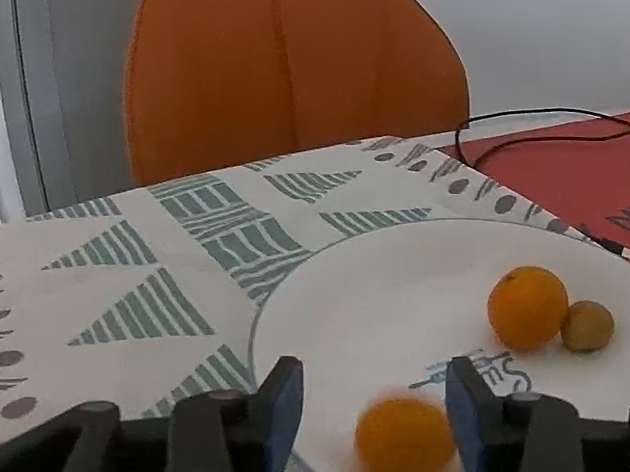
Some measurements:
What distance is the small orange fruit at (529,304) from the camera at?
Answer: I'd say 26.7 cm.
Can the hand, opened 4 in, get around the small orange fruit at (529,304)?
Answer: Yes.
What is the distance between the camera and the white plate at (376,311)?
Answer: Estimated at 28.8 cm.
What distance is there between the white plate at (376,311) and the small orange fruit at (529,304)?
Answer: Looks like 7.5 cm.
